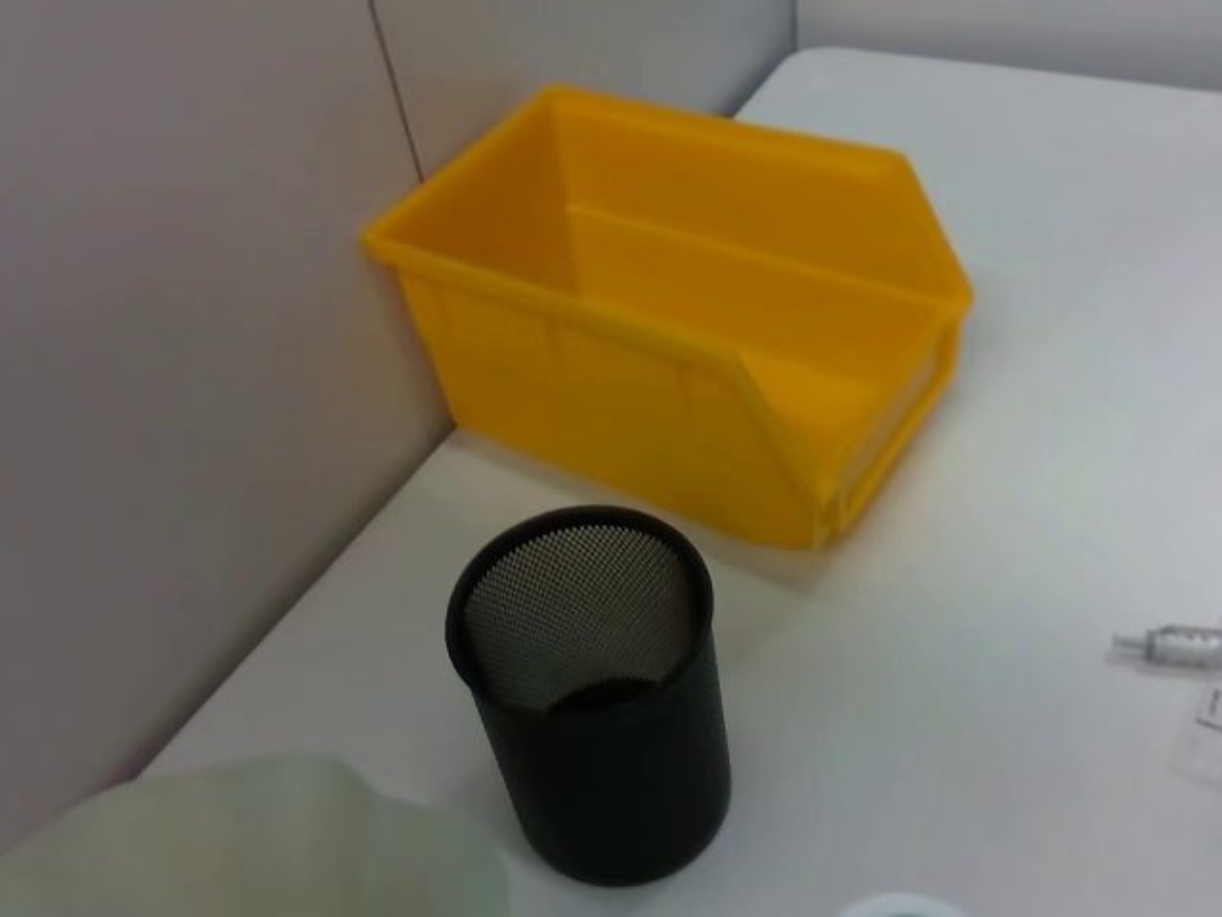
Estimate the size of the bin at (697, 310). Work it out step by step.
Physical span ≈ 24.3 cm
Edge pixels: (417, 190), (941, 391)
Span in the image = √((941 − 417)² + (391 − 190)²) = 561 px
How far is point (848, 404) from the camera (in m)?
0.546
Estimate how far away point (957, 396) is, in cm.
54.1
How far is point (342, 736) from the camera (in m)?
0.455
